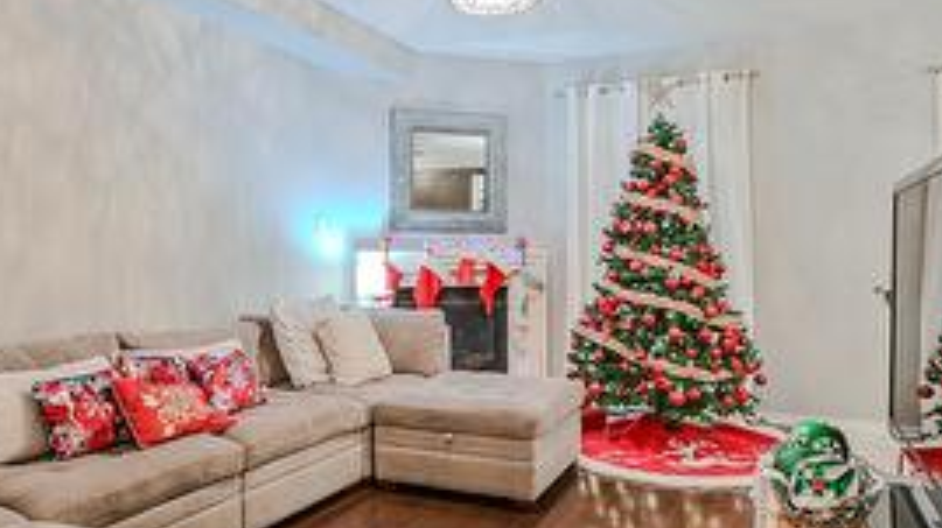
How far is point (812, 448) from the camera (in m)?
1.583
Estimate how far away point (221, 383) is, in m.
3.122
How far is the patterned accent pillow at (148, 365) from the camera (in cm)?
286.5
